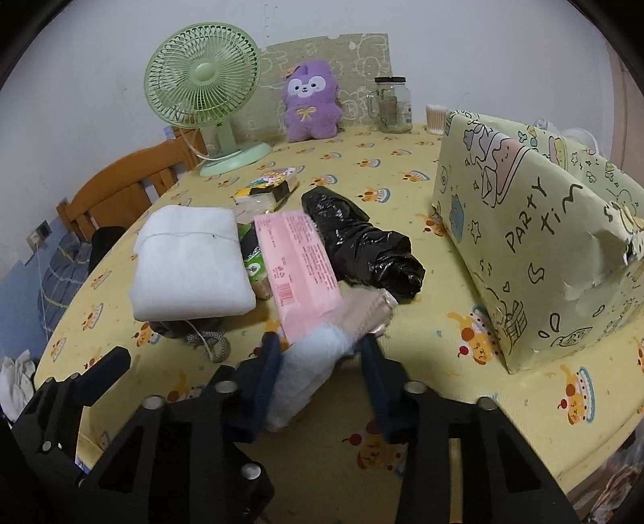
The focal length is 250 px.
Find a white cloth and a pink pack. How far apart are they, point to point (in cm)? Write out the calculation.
White cloth: at (191, 273), depth ≈ 12.3 cm
Pink pack: at (302, 281), depth ≈ 14.4 cm
Difference across the image ≈ 6.0 cm
Depth difference = 14.4 − 12.3 = 2.1 cm
Distance = √(difference across the image² + depth difference²) = √(6.0² + 2.1²) = 6.4 cm
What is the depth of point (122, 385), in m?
0.125
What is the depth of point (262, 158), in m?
0.461
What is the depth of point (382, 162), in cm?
33.1
